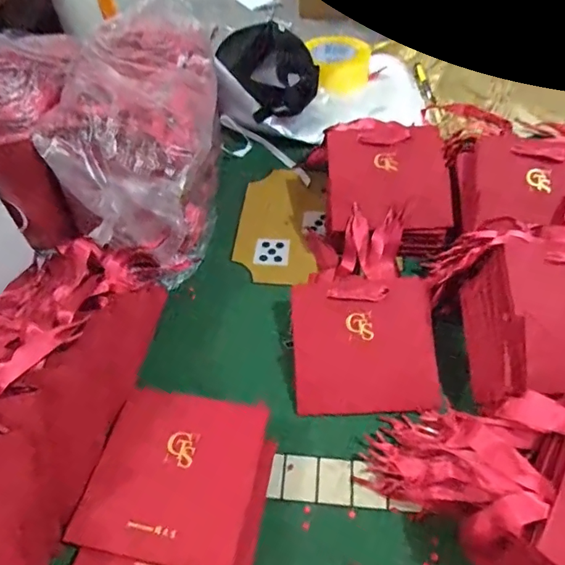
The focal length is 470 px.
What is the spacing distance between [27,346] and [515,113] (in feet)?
2.564

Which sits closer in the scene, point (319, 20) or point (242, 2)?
point (319, 20)

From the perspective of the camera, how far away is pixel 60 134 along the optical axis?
0.483 m

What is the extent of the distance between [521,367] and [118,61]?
1.730 ft

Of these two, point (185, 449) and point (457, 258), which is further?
point (457, 258)

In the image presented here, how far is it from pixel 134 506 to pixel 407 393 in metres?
0.270

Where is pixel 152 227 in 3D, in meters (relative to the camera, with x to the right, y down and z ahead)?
(-0.151, -0.064, 0.543)

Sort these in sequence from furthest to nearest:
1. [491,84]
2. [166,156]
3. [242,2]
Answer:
[242,2] → [491,84] → [166,156]

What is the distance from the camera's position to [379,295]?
1.653ft

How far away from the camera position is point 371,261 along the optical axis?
540mm

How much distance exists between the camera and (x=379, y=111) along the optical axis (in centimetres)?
77.7

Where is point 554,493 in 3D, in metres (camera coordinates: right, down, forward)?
(0.183, 0.142, 0.314)

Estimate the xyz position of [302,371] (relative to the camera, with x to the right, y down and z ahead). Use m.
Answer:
(0.020, 0.090, 0.474)

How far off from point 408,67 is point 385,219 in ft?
1.471

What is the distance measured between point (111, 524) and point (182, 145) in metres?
0.358

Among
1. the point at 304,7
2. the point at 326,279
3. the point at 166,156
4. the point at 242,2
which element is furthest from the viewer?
the point at 242,2

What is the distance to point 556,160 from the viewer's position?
1.790ft

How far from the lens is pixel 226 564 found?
1.204 ft

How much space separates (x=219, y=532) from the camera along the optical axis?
0.379m

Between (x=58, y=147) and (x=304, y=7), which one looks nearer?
(x=58, y=147)

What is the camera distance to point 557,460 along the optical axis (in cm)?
33.6

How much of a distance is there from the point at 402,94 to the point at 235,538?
72.6 centimetres

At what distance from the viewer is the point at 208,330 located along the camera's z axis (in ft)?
1.816
